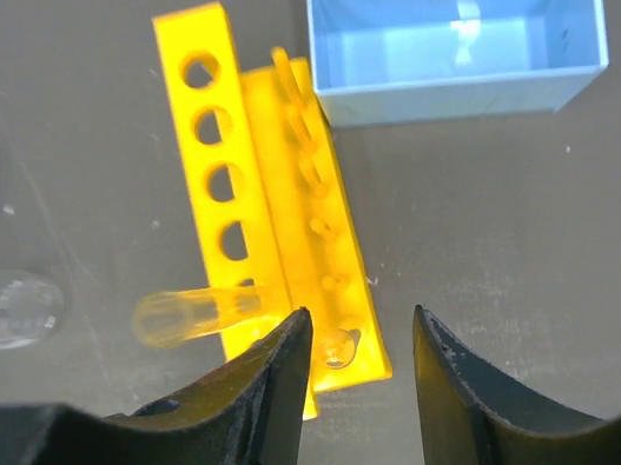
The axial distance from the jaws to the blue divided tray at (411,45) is 10.0 in.
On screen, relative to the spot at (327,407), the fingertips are higher.
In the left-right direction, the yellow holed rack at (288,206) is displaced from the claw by 2.1 in to the left.
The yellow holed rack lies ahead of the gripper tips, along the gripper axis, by 5.7 in.
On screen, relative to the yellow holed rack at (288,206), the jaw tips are lower.
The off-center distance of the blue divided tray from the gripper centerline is 1.3 in to the right.
